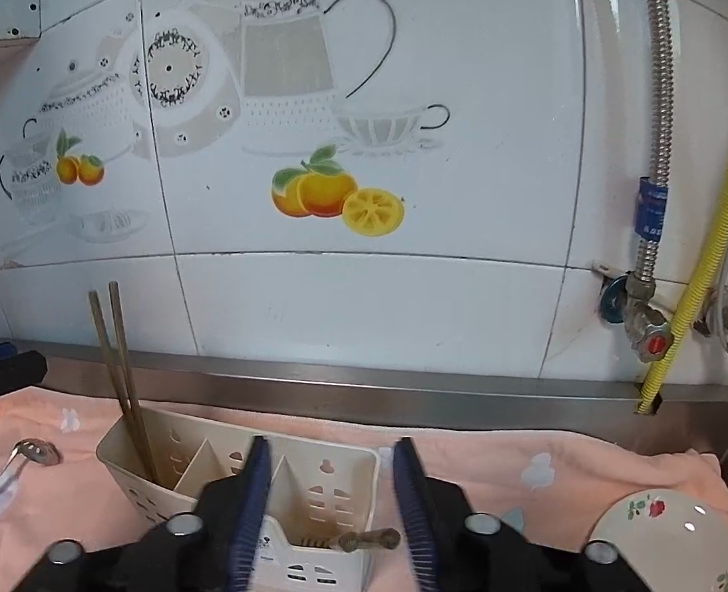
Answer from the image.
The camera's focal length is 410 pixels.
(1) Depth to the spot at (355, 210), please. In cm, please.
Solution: 30.1 cm
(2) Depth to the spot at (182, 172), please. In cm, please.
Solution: 29.9 cm
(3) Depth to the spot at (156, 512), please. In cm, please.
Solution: 23.6 cm
